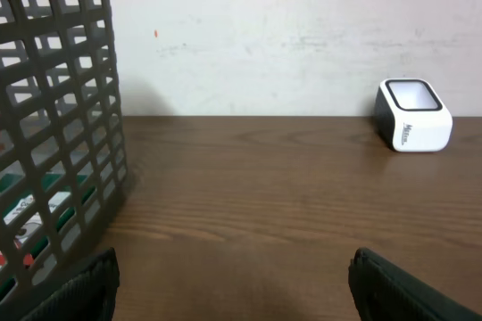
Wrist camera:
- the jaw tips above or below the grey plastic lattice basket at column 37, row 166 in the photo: Below.
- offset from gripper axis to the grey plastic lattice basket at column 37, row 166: Left: 5.5 inches, down: 0.9 inches.
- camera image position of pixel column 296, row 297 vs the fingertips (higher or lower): Lower.
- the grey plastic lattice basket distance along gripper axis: 4.5 inches.
